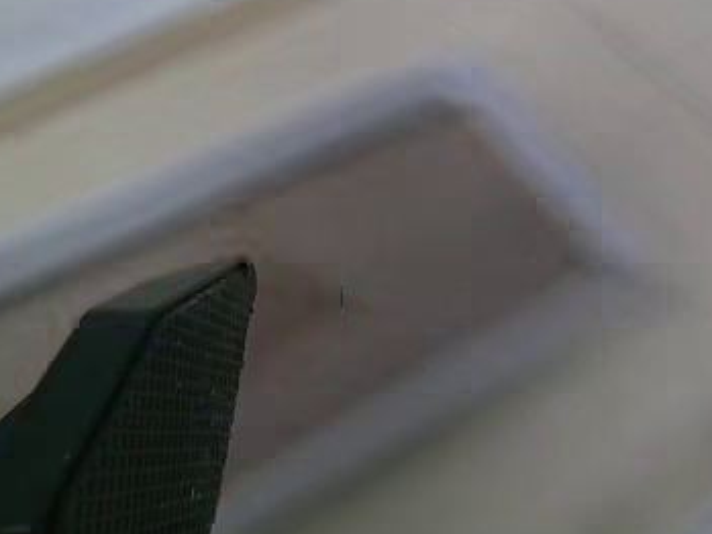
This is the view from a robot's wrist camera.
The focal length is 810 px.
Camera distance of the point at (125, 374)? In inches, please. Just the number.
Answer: 3
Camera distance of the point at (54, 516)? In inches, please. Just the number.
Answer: 2
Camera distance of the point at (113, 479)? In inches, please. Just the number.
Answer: 3
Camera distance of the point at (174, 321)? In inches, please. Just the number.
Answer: 3
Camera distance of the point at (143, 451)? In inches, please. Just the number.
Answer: 3
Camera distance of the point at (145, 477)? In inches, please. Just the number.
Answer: 3
